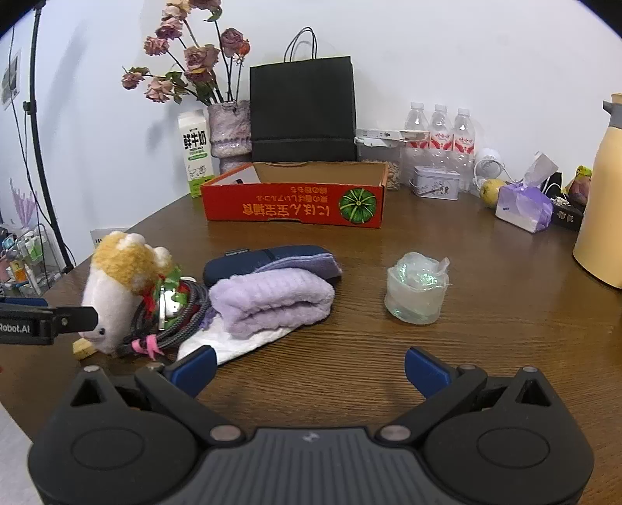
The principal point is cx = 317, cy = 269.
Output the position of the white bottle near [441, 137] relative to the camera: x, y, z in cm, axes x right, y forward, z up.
(31.8, 59.2, 34.9)

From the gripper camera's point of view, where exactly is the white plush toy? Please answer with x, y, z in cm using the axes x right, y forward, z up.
(-16.8, 22.4, 1.2)

